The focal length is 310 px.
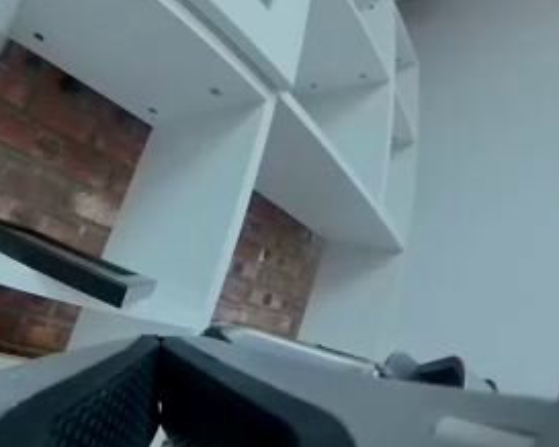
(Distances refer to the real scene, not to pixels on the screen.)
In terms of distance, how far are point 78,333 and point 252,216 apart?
1.705 ft

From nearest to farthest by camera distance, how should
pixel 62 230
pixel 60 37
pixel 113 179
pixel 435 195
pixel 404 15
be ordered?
pixel 60 37, pixel 62 230, pixel 113 179, pixel 435 195, pixel 404 15

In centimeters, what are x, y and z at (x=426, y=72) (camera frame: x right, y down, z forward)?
(69.2, -63.3, 133.4)

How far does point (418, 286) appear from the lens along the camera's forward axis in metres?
1.119

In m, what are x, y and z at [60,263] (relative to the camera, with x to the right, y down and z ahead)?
(-0.123, 0.027, 0.148)

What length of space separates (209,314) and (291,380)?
0.686 feet

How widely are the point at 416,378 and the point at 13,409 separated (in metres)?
0.193

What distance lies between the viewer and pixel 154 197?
372 millimetres

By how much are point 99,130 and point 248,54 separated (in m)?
0.311

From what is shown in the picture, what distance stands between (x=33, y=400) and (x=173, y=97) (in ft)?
1.188

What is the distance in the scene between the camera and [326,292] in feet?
3.143

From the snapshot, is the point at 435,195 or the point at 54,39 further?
the point at 435,195

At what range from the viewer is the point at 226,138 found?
0.338m

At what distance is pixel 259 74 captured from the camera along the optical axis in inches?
11.99

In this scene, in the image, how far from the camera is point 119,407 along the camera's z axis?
0.245 feet

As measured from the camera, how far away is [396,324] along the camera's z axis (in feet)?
3.637

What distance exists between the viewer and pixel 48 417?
0.048 m

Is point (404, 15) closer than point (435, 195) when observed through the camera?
No

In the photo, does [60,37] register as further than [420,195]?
No

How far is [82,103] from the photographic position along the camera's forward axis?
1.321ft

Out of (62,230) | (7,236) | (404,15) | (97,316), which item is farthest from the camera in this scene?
(404,15)

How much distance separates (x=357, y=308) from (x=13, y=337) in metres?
0.822

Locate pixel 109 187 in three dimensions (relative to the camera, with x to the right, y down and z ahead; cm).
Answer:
(-28.4, -5.9, 46.7)
